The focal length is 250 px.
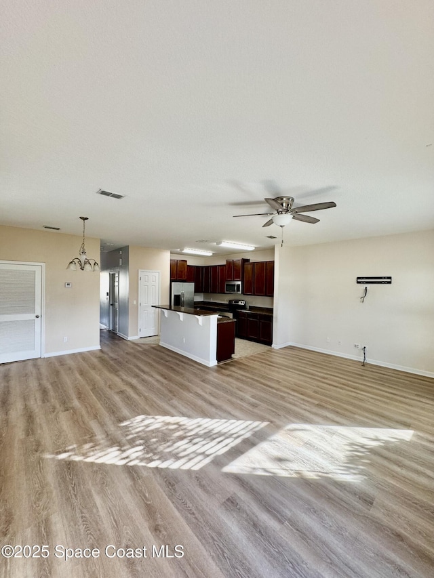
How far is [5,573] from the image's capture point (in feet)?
4.72

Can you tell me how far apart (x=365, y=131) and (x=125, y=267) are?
663 cm

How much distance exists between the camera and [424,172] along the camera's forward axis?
7.66 ft

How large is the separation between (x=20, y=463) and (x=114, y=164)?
9.58ft

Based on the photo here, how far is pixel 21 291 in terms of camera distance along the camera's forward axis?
5.12 m

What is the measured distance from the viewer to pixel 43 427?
9.34ft

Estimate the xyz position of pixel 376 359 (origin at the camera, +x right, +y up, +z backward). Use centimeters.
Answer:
(348, -154, -538)

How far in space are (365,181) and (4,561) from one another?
4121 millimetres

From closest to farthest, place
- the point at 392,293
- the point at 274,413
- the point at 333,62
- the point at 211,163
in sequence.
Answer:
the point at 333,62 < the point at 211,163 < the point at 274,413 < the point at 392,293

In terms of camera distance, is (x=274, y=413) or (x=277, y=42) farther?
(x=274, y=413)

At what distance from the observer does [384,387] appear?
420 centimetres

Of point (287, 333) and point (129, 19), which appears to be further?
point (287, 333)

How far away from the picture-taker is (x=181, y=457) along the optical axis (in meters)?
2.44

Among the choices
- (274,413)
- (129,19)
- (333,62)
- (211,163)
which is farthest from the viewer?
(274,413)

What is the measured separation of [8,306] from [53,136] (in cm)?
457

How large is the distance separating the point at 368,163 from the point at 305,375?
3.72 meters

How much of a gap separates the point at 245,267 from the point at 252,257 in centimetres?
54

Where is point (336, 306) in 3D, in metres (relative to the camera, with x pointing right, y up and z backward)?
(2.91, -0.43, -5.97)

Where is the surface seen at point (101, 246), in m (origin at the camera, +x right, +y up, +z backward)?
(-3.38, 1.25, -7.17)

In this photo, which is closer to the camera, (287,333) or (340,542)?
(340,542)

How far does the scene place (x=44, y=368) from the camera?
479 cm

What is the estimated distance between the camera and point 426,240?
15.5 ft

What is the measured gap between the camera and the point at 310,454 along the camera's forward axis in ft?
8.23
